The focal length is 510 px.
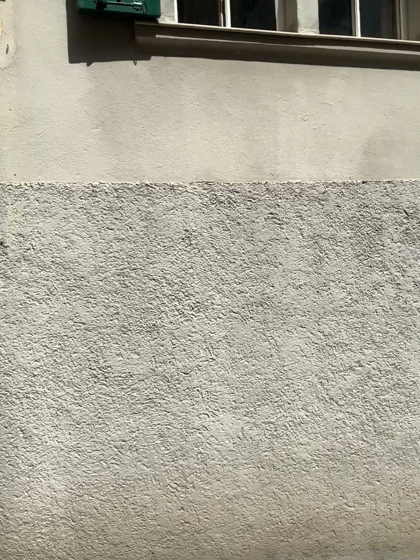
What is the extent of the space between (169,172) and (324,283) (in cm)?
100

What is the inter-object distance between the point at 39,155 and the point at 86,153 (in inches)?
8.3

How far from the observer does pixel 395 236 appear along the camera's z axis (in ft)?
9.15

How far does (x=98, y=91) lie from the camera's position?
2.38 metres

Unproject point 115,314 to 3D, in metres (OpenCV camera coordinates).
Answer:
(-0.45, 0.16, 2.42)

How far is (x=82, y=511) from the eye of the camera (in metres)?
2.40

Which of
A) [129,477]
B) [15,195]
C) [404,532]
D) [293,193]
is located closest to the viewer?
[15,195]

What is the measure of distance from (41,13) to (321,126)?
145cm

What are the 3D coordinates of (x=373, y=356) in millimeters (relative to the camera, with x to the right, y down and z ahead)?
(903, 425, 2779)

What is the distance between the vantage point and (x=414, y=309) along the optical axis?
2832 mm

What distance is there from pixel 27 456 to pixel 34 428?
13 cm

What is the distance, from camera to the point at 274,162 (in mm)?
2605

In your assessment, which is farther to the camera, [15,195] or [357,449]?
[357,449]

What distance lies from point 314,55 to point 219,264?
3.93 feet

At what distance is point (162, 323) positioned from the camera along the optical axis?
2.48 meters

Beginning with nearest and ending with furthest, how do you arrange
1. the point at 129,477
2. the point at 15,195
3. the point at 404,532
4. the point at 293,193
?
the point at 15,195 → the point at 129,477 → the point at 293,193 → the point at 404,532

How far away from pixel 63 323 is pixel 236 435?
1.03m

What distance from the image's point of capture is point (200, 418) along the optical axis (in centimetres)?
254

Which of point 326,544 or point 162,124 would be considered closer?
point 162,124

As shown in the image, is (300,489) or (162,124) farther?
(300,489)

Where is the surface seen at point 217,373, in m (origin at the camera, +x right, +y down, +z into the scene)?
(0.04, 0.47, 2.56)

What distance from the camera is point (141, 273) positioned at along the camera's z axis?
245 cm

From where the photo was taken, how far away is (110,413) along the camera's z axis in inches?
95.5
